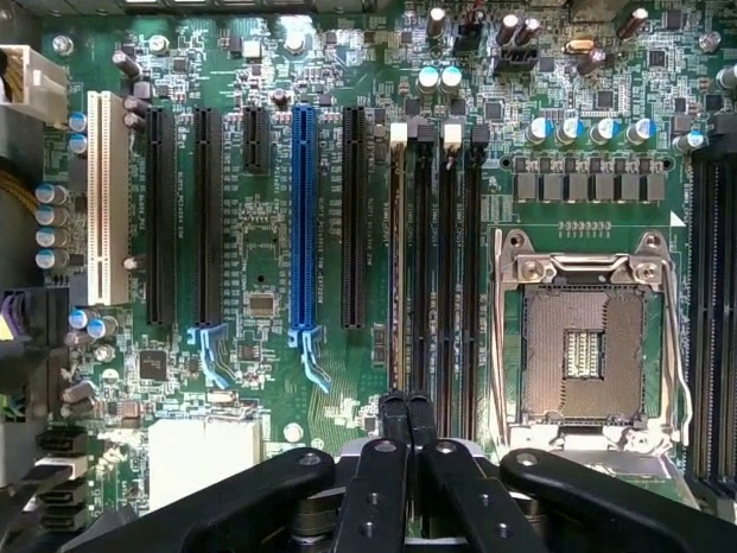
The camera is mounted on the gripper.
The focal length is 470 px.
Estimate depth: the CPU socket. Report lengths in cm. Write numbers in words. nineteen centimetres
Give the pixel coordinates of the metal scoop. can't see any metal scoop
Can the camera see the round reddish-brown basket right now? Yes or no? no
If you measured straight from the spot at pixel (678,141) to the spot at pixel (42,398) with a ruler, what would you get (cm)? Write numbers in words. twenty-eight centimetres
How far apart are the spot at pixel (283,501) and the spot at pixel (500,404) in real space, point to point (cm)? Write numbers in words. twelve centimetres
